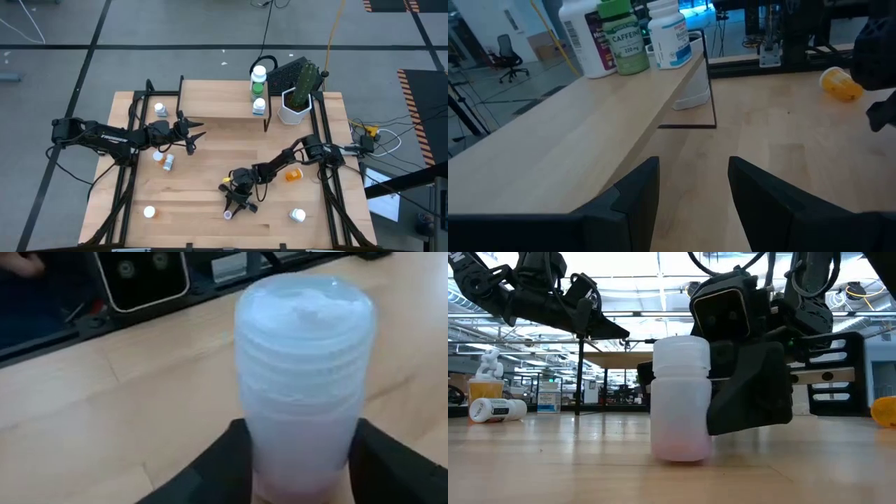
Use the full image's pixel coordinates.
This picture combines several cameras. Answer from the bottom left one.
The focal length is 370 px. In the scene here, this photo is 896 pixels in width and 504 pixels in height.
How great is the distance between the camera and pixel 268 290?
3.55 inches

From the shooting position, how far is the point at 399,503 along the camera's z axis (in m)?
0.068

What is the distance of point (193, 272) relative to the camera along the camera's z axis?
0.214m

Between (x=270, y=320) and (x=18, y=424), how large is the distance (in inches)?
4.76

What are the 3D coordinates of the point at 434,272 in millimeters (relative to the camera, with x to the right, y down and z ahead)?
(138, -69, 224)

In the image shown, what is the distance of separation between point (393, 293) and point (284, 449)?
159 millimetres

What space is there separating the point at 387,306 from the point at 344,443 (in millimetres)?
133

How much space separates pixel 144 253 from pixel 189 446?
103mm

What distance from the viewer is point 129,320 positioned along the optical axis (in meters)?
0.200

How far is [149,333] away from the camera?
197mm

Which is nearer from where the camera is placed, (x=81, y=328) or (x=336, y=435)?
(x=336, y=435)

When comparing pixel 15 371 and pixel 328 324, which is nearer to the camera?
pixel 328 324

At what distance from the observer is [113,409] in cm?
15.4

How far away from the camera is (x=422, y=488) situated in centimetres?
6.1

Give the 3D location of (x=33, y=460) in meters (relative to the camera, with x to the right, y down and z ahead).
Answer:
(-0.067, 0.030, 0.138)

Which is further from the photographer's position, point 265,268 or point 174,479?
point 265,268

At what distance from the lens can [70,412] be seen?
0.511 ft

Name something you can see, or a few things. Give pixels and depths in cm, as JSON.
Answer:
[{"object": "small white translucent bottle", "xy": [302, 392], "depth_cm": 8.1}]
